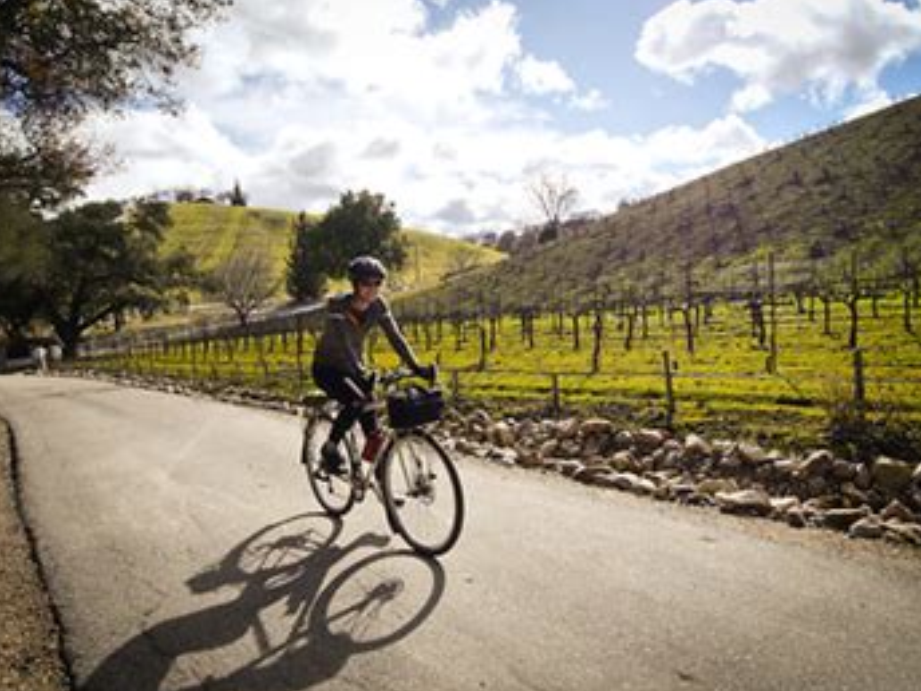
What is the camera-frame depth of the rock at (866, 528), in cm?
544.1
